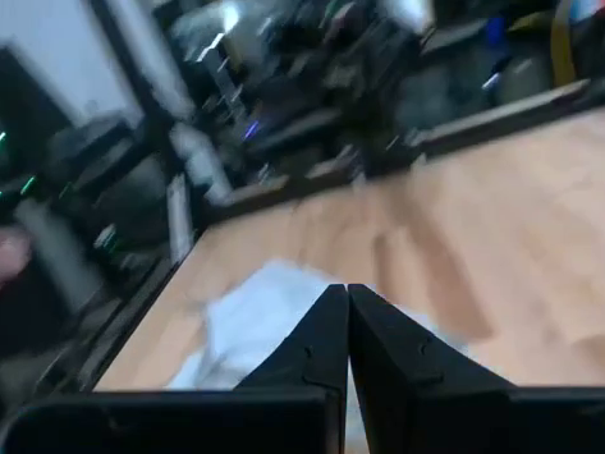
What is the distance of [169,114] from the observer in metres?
0.745

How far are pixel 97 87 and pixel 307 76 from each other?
2.721m

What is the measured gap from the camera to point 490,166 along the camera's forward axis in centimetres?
61.0

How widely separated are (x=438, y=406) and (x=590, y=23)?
272.3 centimetres

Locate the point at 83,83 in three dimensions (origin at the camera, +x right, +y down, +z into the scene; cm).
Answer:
(-144.0, -94.3, 275.6)

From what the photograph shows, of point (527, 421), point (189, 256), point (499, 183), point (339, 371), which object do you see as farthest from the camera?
point (189, 256)

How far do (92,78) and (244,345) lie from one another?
2937 millimetres

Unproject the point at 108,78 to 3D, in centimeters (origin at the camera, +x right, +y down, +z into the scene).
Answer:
(-130.2, -99.4, 280.3)

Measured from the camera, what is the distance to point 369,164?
2.411 ft

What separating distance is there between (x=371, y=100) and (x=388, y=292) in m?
0.391

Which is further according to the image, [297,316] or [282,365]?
[297,316]

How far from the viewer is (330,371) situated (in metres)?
0.062

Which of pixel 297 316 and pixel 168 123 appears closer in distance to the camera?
pixel 297 316

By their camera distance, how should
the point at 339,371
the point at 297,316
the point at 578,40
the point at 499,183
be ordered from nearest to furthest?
the point at 339,371 → the point at 297,316 → the point at 499,183 → the point at 578,40

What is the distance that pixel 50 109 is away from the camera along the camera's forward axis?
8.399 feet

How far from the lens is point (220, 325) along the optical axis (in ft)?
1.492

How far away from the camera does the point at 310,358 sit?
0.066 meters

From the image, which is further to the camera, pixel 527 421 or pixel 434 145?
pixel 434 145

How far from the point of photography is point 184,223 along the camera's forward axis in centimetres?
74.7

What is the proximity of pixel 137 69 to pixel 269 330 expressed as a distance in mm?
535

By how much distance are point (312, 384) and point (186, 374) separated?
0.372m

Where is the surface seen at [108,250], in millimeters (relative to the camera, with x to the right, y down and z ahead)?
(-403, 48, 868)

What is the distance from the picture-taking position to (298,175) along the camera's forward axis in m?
0.783
